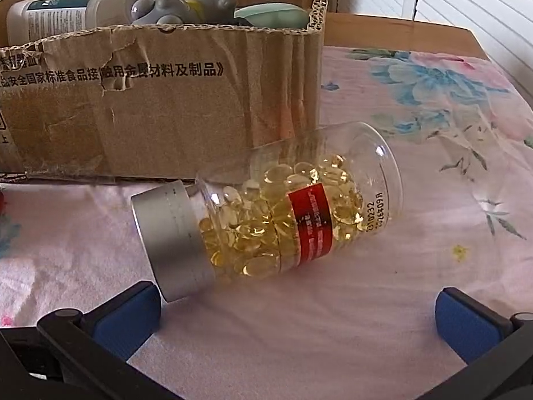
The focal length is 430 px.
The longest visible dimension of the grey cap is 3.8 centimetres.
A grasp on the grey cap requires a jaw opening of about 1.9 centimetres.
Of the two, the grey cap and the cardboard box at pixel <124, 101>, the farther is the cardboard box.
